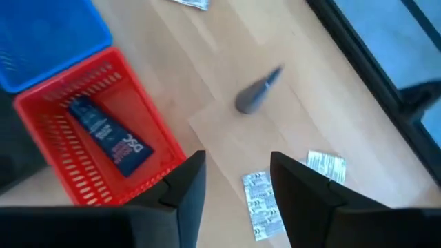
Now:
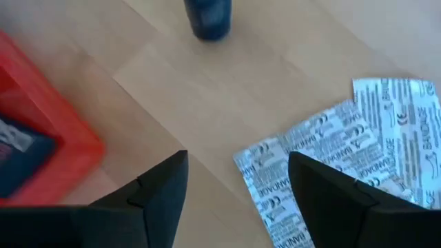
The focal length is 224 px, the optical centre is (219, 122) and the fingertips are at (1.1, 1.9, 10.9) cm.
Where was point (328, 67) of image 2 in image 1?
[298, 141]
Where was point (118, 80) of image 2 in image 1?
[190, 122]
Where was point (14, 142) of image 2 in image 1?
[134, 146]
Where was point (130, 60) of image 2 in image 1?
[198, 113]
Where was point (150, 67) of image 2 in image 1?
[209, 120]
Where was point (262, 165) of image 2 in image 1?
[255, 184]
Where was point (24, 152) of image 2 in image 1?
[137, 152]
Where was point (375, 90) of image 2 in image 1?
[318, 158]
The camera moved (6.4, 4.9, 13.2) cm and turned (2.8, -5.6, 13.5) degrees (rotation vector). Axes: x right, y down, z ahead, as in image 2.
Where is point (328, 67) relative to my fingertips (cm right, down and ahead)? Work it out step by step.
In image 1: (298, 141)
Lens distortion: small
With the camera's turn undone = (298, 141) rotated by (-2.8, 5.6, -13.5) degrees = (327, 130)
Shift in y = 130 - 67 = 63 px
Pixels from centre = 130 - 122 = 8 px
Depth = (focal length * move down - pixels from centre * move ahead) / shift = (224 * 4.9 - 8 * 13.2) / 63 = (1097.6 - 105.6) / 63 = 992 / 63 = 15.7 cm
Right of the camera = (x - centre x) * depth / focal length = (328 - 219) * 15.7 / 224 = 7.6 cm
Down from the camera = (y - centre y) * depth / focal length = (67 - 122) * 15.7 / 224 = -3.9 cm
From the fingertips = (right, down, depth) - fingertips = (7.6, -3.9, 15.7) - (1.1, 1.9, 10.9) = (6.5, -5.8, 4.8) cm
Would closing now pinch that exact spot? no
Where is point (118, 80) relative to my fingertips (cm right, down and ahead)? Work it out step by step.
In image 1: (190, 122)
Lens distortion: small
With the camera's turn undone = (190, 122) rotated by (-2.8, 5.6, -13.5) degrees = (214, 137)
Shift in x = 214 - 118 = 96 px
Pixels from centre = 214 - 219 = -5 px
Depth = (focal length * move right - pixels from centre * move ahead) / shift = (224 * 6.4 - (-5) * 13.2) / 96 = (1433.6 - (-66)) / 96 = 1499.6 / 96 = 15.6 cm
Right of the camera = (x - centre x) * depth / focal length = (118 - 219) * 15.6 / 224 = -7.0 cm
Down from the camera = (y - centre y) * depth / focal length = (80 - 122) * 15.6 / 224 = -2.9 cm
From the fingertips = (right, down, depth) - fingertips = (-7.0, -2.9, 15.6) - (1.1, 1.9, 10.9) = (-8.1, -4.8, 4.7) cm
Would closing now pinch that exact spot? no
